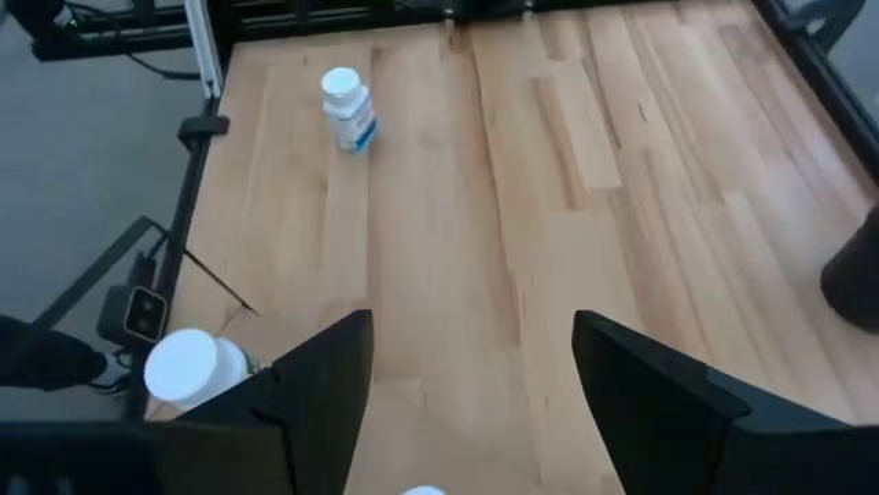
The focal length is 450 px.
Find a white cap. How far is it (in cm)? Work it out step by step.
Pixel: (339, 83)
Edges: (322, 86), (359, 86)
Size in the image = 359 - 322 = 37 px
Actual size ~ 3.8 cm
Distance = focal length * actual size / size in the image = 450 * 3.8 / 37 = 46.2 cm
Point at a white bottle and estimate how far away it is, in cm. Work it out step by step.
Pixel: (349, 110)
Edges: (333, 69), (364, 148)
Size in the image = sqrt((364 - 333)**2 + (148 - 69)**2) = 85 px
Actual size ~ 8.9 cm
Distance = focal length * actual size / size in the image = 450 * 8.9 / 85 = 47.1 cm
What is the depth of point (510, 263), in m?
0.437
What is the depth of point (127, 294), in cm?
38.5
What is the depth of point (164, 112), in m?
0.579
